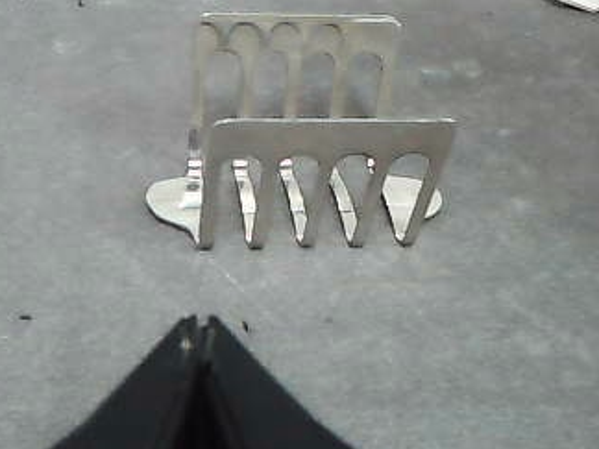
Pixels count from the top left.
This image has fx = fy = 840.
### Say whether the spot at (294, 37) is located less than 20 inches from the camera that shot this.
yes

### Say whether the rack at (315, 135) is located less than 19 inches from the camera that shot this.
yes

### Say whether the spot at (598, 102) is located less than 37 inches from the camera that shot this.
yes

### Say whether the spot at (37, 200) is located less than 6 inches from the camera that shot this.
no

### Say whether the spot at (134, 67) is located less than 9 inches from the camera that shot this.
no

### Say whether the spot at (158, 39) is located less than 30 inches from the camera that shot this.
yes

